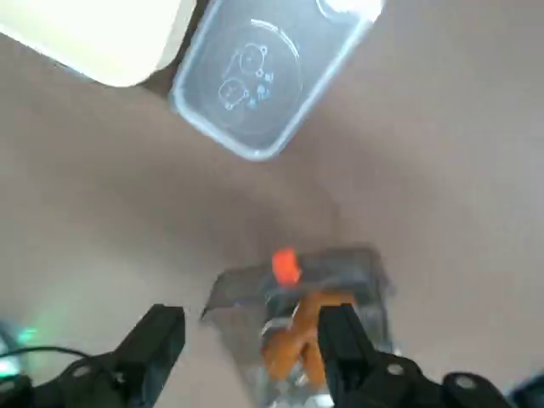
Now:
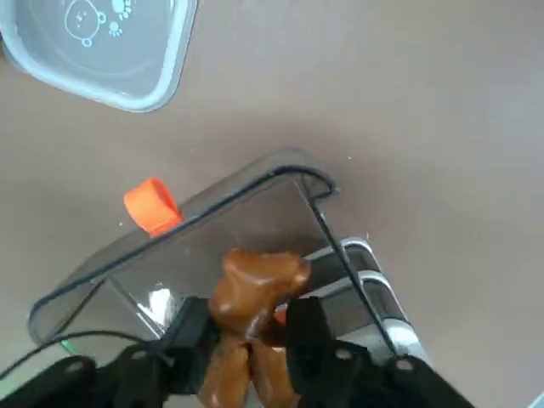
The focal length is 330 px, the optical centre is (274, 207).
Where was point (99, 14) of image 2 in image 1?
[245, 91]
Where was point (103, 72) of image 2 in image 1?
[233, 128]
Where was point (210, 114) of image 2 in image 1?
[299, 173]
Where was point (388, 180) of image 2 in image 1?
[408, 246]
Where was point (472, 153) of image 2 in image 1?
[470, 242]
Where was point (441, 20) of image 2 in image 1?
[476, 156]
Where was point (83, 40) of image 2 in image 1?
[227, 105]
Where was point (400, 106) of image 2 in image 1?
[431, 201]
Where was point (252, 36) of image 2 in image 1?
[346, 133]
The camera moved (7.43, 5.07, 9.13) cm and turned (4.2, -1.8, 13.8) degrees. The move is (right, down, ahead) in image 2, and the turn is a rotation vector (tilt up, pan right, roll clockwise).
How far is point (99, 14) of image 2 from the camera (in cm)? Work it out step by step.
Same point in image 1: (245, 91)
Lens distortion: small
Corrected for the turn = (245, 91) rotated by (-4.2, 1.8, -13.8) degrees = (233, 126)
Parallax in x = 233 - 99 = 134 px
Pixels from centre = 233 - 274 = -41 px
Depth = (focal length × move right - pixels from centre × move ahead) / parallax = (330 × 7.43 - (-41) × 9.13) / 134 = (2451.9 - (-374.33)) / 134 = 2826.23 / 134 = 21.1 cm
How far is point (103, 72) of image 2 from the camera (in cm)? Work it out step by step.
Same point in image 1: (233, 128)
Lens distortion: small
Corrected for the turn = (233, 128) rotated by (-4.2, 1.8, -13.8) degrees = (229, 164)
Parallax in x = 229 - 103 = 126 px
Pixels from centre = 229 - 274 = -45 px
Depth = (focal length × move right - pixels from centre × move ahead) / parallax = (330 × 7.43 - (-45) × 9.13) / 126 = (2451.9 - (-410.85)) / 126 = 2862.75 / 126 = 22.7 cm
